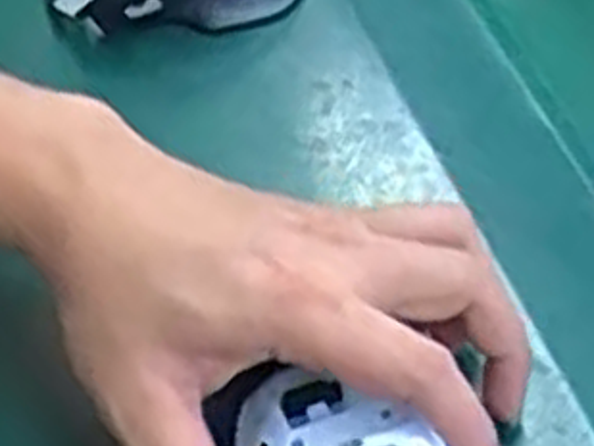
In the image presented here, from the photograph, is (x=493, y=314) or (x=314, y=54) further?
(x=314, y=54)

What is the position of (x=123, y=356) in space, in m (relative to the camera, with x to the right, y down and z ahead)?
(-0.051, 0.040, 0.393)

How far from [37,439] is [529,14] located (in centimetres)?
29.6

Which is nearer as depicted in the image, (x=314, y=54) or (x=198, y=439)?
(x=198, y=439)

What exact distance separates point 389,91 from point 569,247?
109 mm

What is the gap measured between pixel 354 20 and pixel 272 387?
0.212 meters

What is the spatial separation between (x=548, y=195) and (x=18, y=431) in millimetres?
213

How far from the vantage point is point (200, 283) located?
15.20 inches

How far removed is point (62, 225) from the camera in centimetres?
40.5

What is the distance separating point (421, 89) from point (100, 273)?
0.193 meters

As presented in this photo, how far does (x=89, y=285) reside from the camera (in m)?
0.400

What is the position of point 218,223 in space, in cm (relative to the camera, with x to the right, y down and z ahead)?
(-2.3, 0.0, 40.0)

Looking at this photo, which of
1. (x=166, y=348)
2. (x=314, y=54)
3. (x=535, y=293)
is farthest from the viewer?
(x=314, y=54)

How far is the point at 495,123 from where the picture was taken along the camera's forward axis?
527mm

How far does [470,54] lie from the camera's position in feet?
1.829

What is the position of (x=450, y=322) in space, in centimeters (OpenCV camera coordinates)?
(4.8, 3.1, 40.4)

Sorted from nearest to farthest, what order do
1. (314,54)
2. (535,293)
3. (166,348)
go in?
(166,348) < (535,293) < (314,54)

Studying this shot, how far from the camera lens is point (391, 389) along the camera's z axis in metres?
0.382

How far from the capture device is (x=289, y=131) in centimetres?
54.0

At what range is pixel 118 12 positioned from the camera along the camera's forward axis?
558mm

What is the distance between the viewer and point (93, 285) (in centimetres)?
40.0
